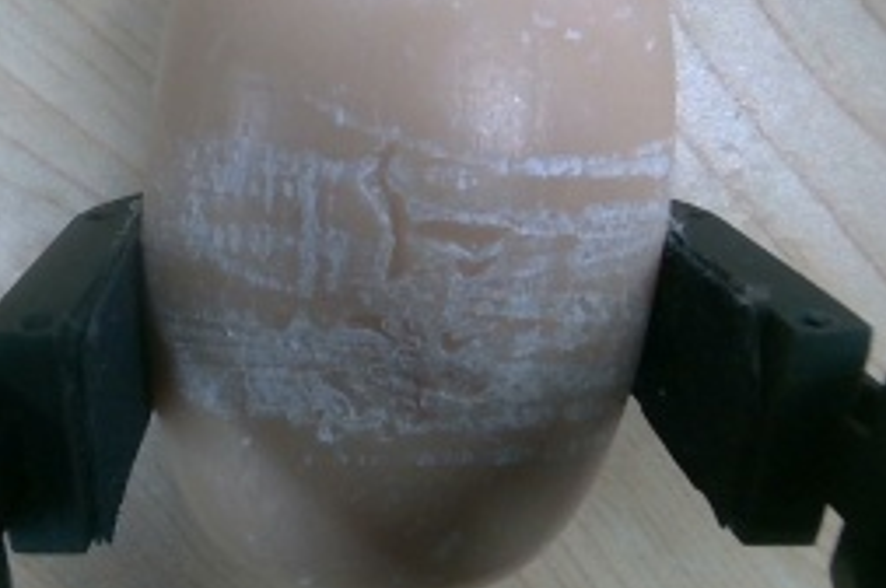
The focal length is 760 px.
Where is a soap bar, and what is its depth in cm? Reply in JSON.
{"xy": [411, 208], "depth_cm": 6.2}
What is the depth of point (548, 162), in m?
0.062
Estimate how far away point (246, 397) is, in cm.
7.0
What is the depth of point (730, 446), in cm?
6.9
